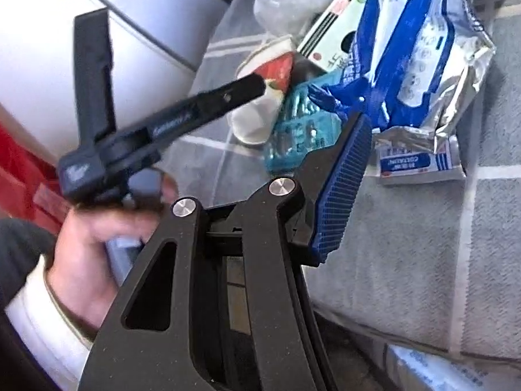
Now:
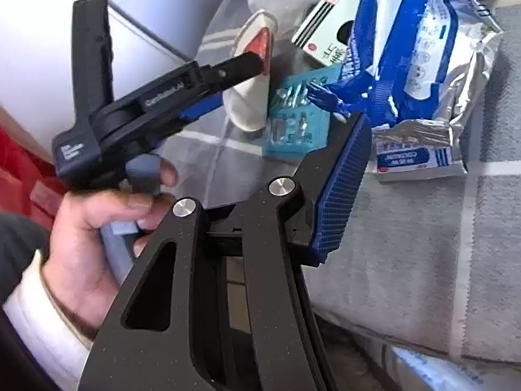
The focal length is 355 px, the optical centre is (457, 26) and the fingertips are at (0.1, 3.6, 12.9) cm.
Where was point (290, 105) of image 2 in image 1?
[293, 115]
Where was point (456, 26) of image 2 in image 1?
[452, 38]
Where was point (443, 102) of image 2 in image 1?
[432, 111]
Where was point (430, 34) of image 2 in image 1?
[428, 44]
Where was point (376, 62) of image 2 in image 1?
[373, 69]
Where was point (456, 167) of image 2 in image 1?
[456, 171]
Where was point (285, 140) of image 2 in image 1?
[294, 150]
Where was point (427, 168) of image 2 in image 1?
[428, 172]
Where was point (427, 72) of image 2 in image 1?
[422, 81]
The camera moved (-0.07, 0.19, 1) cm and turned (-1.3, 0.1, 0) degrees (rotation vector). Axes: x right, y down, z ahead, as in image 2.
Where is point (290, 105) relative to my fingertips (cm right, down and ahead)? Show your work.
Match in image 1: (293, 115)
Lens distortion: too large to triangulate
Estimated depth: about 23.4 cm
Right of the camera: about -12.2 cm
Down from the camera: about 5.7 cm
From the fingertips = (right, down, depth) - fingertips = (-12.2, 5.7, 23.4) - (0.1, 3.6, 12.9) = (-12.3, 2.1, 10.5) cm
Between the fingers? no
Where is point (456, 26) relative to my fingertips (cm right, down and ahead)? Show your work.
Match in image 1: (452, 38)
Lens distortion: small
Without the rotation = (452, 38) rotated by (1.3, -0.1, 0) degrees = (451, 30)
Disparity in x = 451 - 456 = -5 px, too small to triangulate
Estimated depth: about 19.7 cm
Right of the camera = (x - centre x) * depth / focal length = (456 - 457) * 19.7 / 355 = -0.1 cm
Down from the camera = (y - centre y) * depth / focal length = (26 - 26) * 19.7 / 355 = 0.0 cm
From the fingertips = (right, down, depth) - fingertips = (-0.1, 0.0, 19.7) - (0.1, 3.6, 12.9) = (-0.2, -3.6, 6.8) cm
Between the fingers? no
